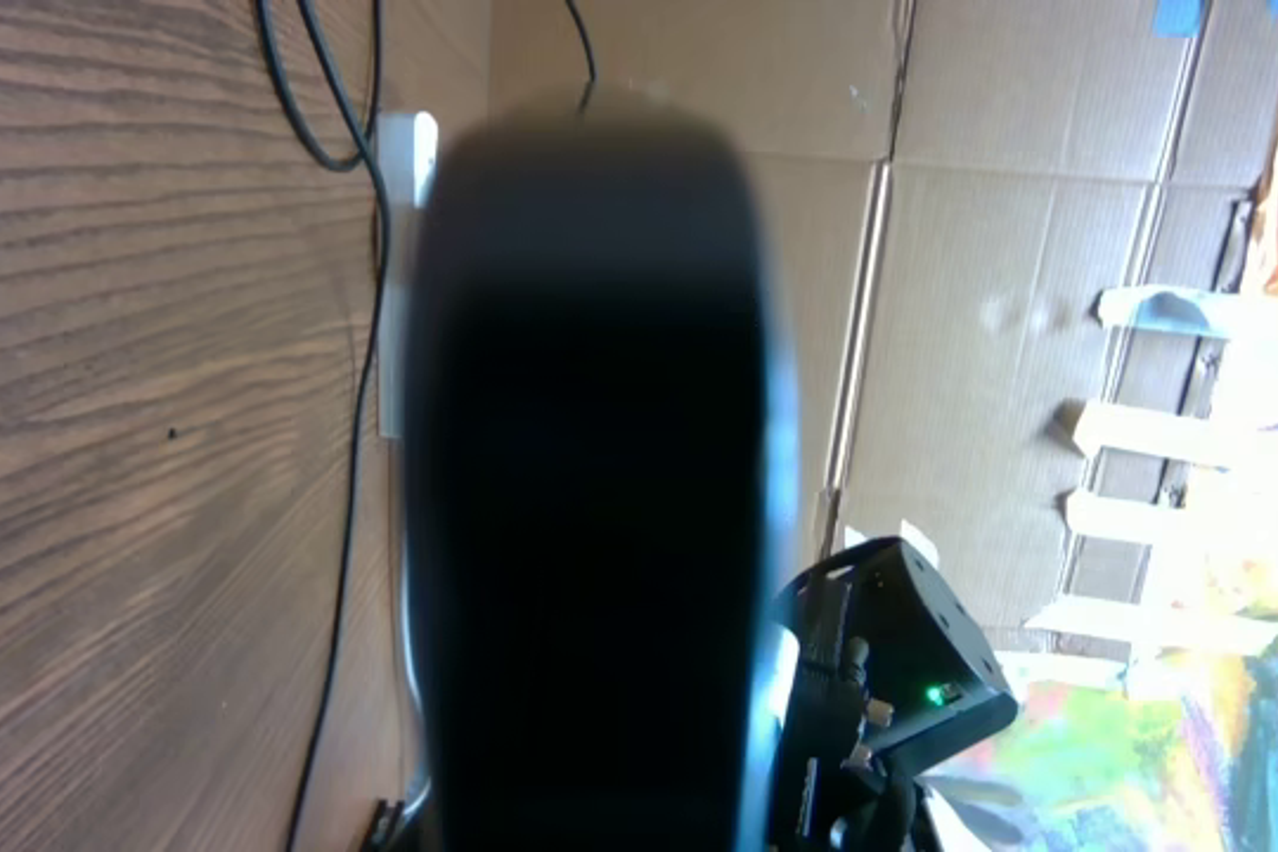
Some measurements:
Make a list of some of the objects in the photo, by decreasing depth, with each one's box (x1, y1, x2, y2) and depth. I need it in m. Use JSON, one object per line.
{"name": "brown cardboard sheet", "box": [843, 166, 1145, 627], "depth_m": 0.900}
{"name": "brown cardboard sheet", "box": [748, 154, 873, 566], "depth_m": 0.879}
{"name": "brown cardboard sheet", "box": [490, 0, 902, 161], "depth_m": 0.843}
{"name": "brown cardboard sheet", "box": [895, 0, 1188, 180], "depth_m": 0.843}
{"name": "white power strip", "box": [376, 111, 438, 438], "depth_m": 0.461}

